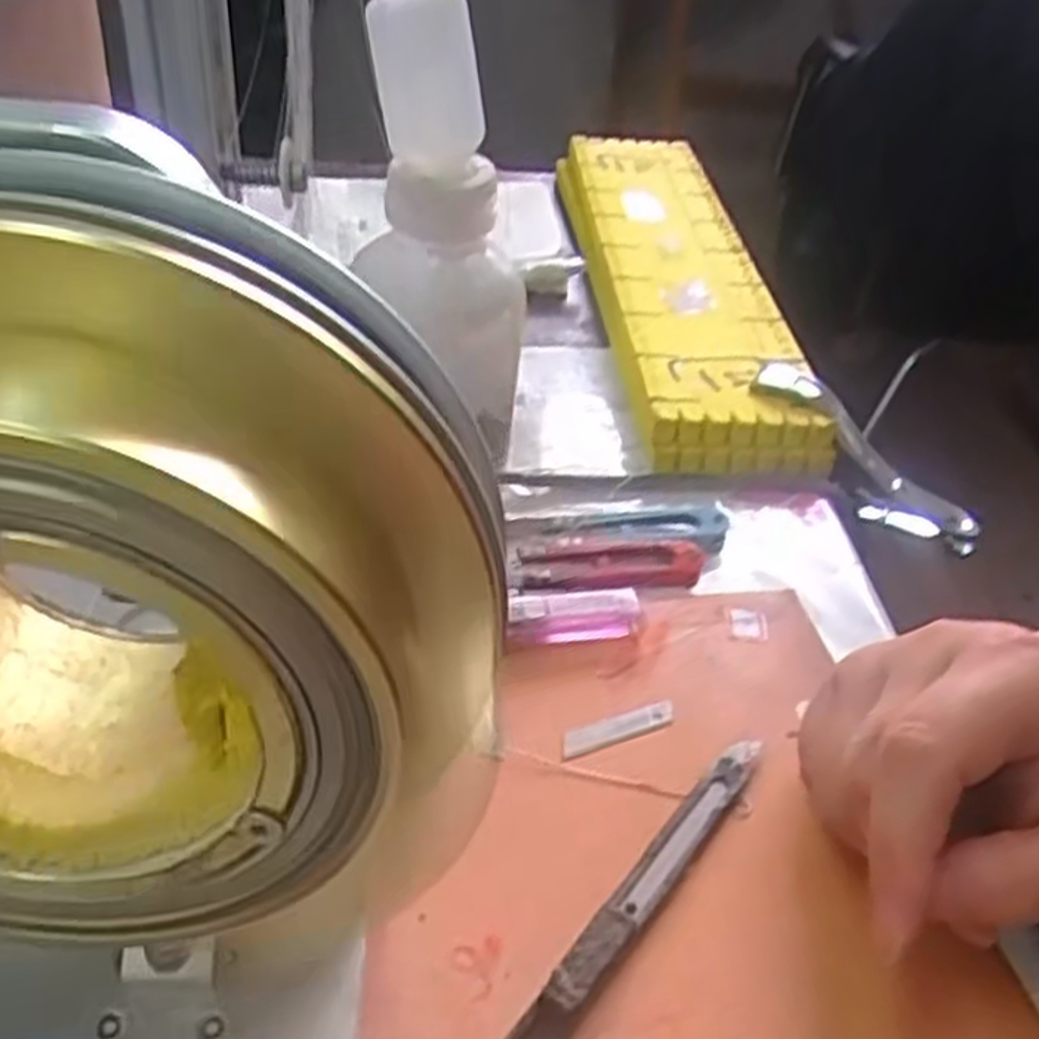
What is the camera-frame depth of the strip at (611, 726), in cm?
33.8
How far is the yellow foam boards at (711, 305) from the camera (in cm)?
58.6
